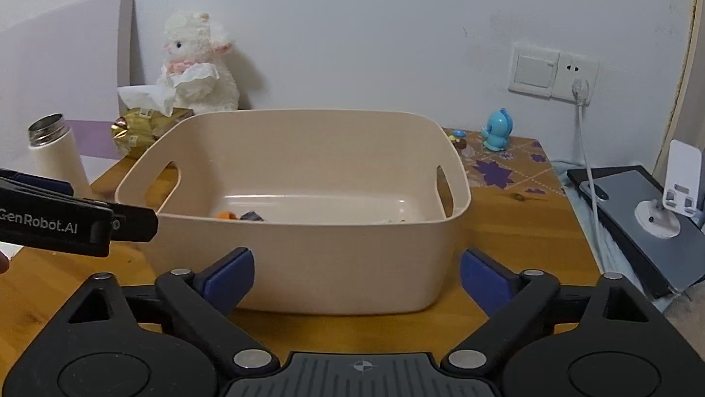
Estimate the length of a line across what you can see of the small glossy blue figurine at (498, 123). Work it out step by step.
Actual size ≈ 7.4 cm
Endpoints: (490, 150), (503, 108)
Apparent size = √((503 − 490)² + (150 − 108)²) = 44 px
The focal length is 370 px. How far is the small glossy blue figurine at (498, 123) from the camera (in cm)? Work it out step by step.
Distance from the camera = focal length × actual size ÷ apparent size = 370 × 7.4 ÷ 44 = 62.2 cm
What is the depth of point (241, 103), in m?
0.729
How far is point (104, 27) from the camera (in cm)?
62.4
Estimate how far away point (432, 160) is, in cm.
39.3
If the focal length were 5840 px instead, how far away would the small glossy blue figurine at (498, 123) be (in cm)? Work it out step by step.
Distance from the camera = focal length × actual size ÷ apparent size = 5840 × 7.4 ÷ 44 = 982.2 cm
